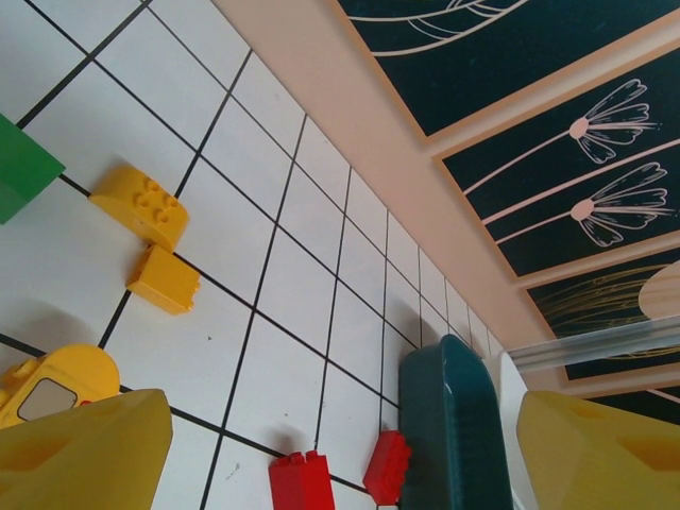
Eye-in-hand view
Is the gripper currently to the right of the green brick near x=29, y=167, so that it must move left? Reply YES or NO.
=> YES
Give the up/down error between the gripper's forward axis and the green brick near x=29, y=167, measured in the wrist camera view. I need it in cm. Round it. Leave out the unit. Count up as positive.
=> 2
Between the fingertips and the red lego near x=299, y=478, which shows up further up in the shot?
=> the fingertips
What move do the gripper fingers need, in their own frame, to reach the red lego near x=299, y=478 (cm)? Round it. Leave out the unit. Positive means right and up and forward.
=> [-3, -20, 13]
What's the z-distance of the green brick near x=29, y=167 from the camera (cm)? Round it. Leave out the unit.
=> 21
